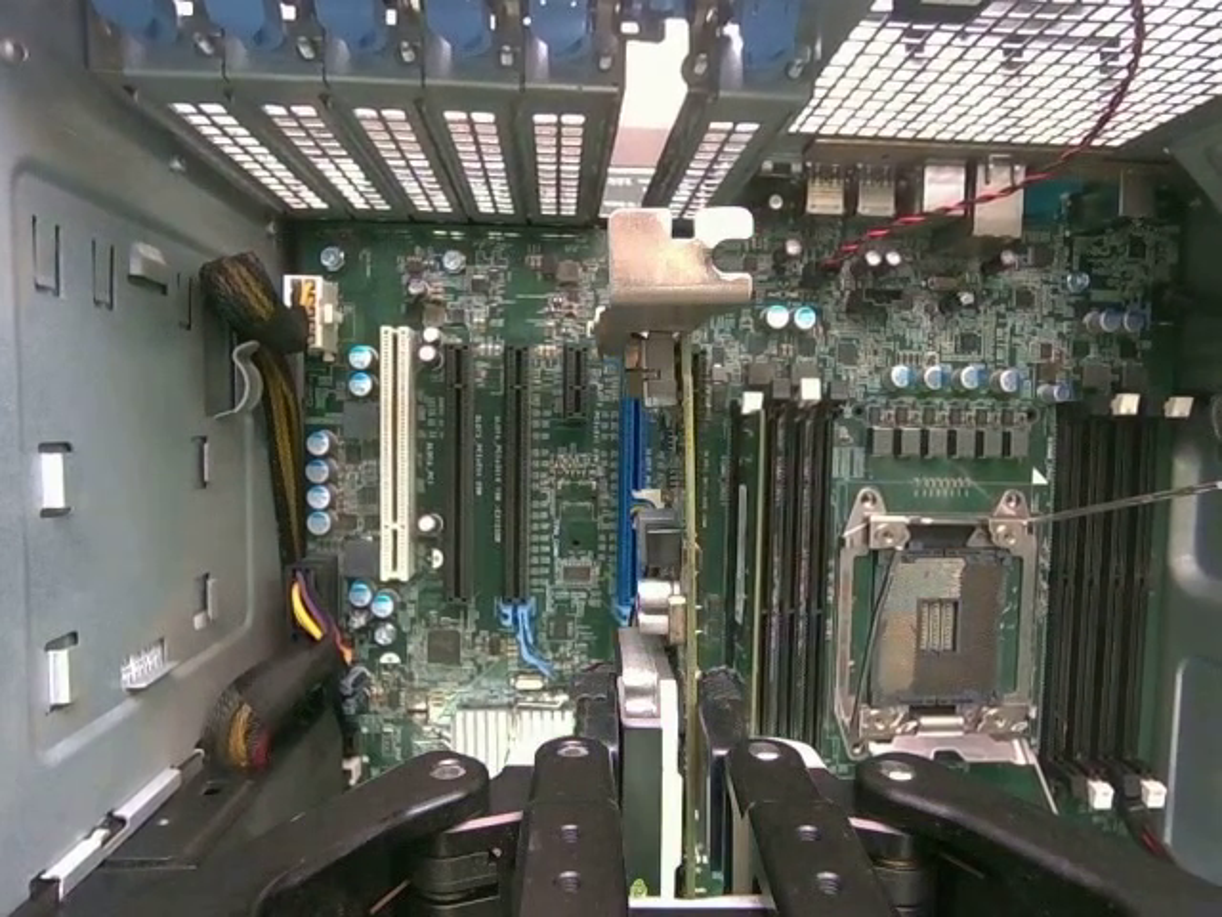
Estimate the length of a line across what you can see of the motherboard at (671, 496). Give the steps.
True size ≈ 27.4 cm
Opposite edges: (310, 488), (1063, 506)
Apparent size = √((1063 - 310)² + (506 - 488)²) = 753 px
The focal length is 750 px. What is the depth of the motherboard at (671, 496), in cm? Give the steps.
Distance = focal length · true size / apparent size = 750 · 27.4 / 753 = 27.3 cm
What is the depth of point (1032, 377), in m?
0.28
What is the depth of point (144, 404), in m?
0.18
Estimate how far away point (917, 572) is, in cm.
27.7
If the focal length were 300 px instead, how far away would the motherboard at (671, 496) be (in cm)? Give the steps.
Distance = focal length · true size / apparent size = 300 · 27.4 / 753 = 10.9 cm
